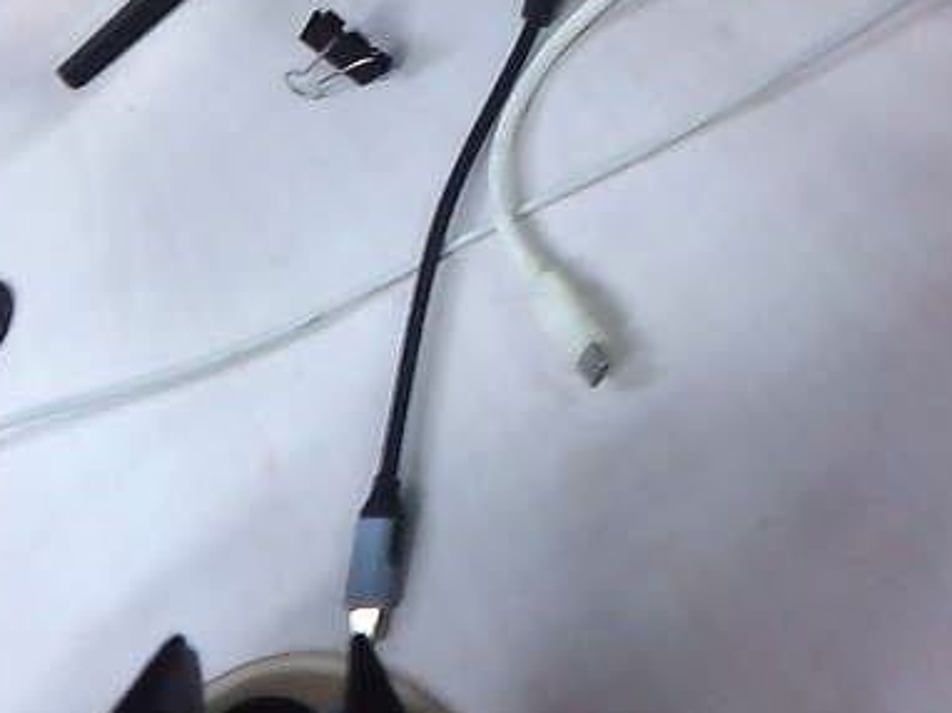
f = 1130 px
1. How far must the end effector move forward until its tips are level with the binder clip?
258 mm or so.
